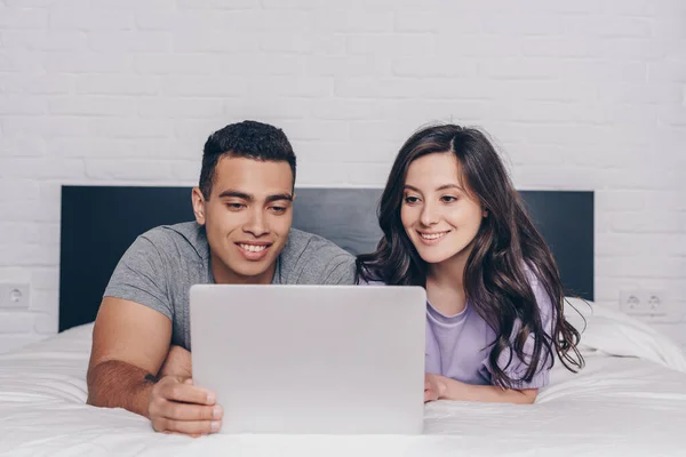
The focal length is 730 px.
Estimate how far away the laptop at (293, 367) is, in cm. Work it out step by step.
Edge pixels: (190, 355), (424, 355)
Real size ≈ 31.6 cm
Size in the image = 424 − 190 = 234 px
Distance from the camera = focal length × real size ÷ size in the image = 730 × 31.6 ÷ 234 = 98.6 cm
